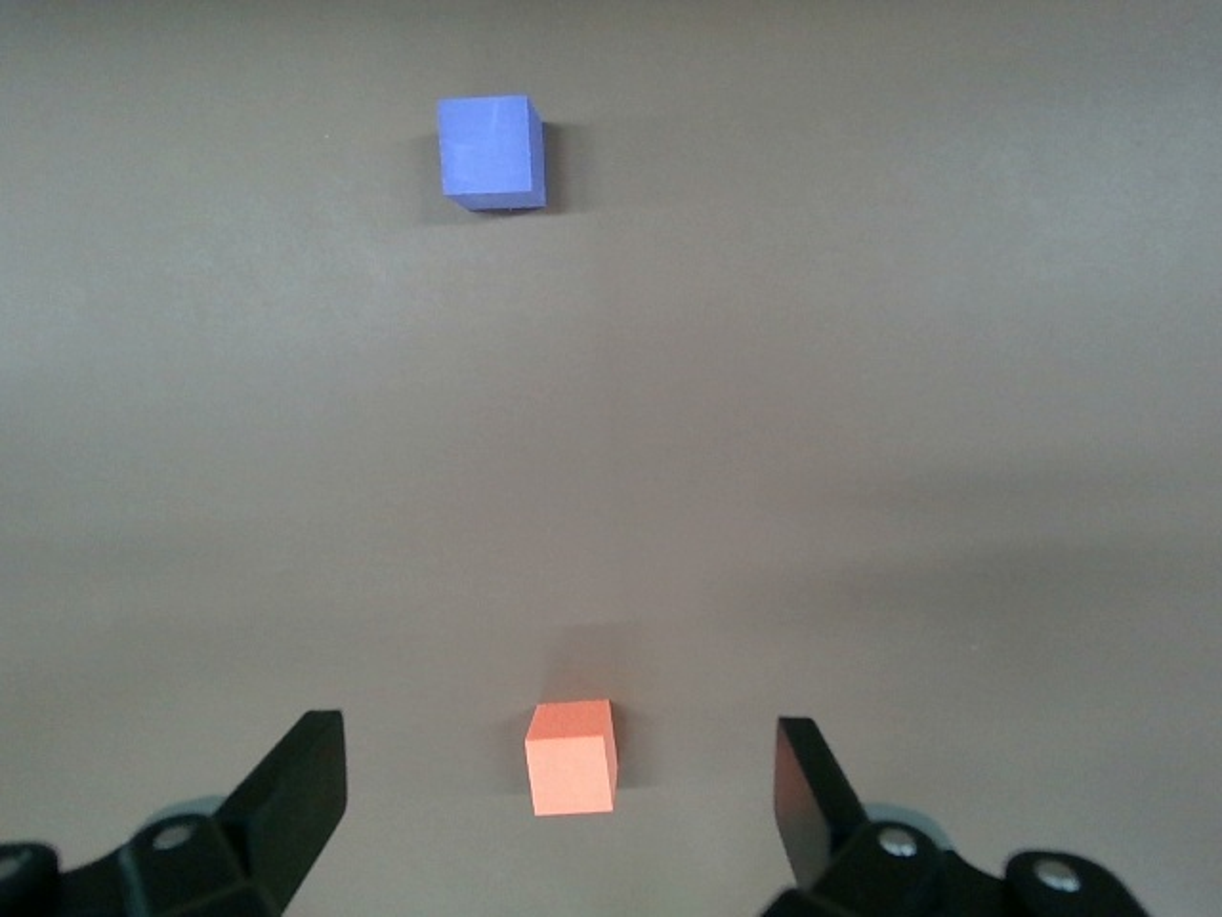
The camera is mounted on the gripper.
The image puts the blue block seen at (x=489, y=134) at a depth of 477 mm.
The distance of the blue block seen at (x=489, y=134) from the orange block seen at (x=569, y=736) is about 429 mm.
Along the camera's viewing axis, the orange block seen at (x=569, y=736) is 557 mm out.
The true width of the orange block seen at (x=569, y=736) is 67 mm.
